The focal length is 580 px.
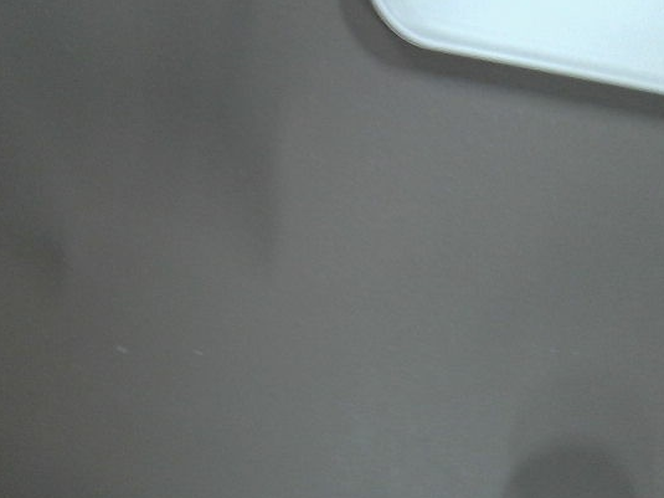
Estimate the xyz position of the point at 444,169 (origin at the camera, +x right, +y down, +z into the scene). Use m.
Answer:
(0.050, -0.035, 0.261)

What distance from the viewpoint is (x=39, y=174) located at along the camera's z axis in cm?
22.7

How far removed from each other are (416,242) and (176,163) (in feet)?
0.360

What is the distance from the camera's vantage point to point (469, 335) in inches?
10.72

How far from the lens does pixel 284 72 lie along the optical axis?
24.2cm

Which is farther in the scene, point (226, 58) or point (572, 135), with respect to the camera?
point (572, 135)

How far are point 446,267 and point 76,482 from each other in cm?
18.9

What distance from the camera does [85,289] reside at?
23.5 centimetres

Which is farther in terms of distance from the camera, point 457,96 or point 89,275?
point 457,96

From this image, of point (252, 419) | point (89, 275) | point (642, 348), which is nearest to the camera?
point (89, 275)

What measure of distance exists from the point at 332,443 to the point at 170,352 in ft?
0.280

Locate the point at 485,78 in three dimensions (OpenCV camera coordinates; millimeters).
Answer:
(68, -75, 260)

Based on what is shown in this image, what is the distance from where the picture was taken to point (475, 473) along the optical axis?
28.1 cm

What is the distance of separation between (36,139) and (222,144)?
7.3 centimetres

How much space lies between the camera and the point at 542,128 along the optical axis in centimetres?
26.8

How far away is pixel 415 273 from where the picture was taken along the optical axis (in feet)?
0.865

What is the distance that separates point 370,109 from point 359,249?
6.0 cm

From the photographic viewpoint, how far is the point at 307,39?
9.52 inches

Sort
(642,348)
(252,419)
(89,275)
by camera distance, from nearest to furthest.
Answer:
(89,275) → (252,419) → (642,348)

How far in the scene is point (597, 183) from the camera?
27.7cm

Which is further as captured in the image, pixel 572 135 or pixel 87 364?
pixel 572 135

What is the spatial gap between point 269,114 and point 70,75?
0.261 feet

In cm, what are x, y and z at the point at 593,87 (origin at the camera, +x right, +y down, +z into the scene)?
(12.0, -7.4, 27.1)
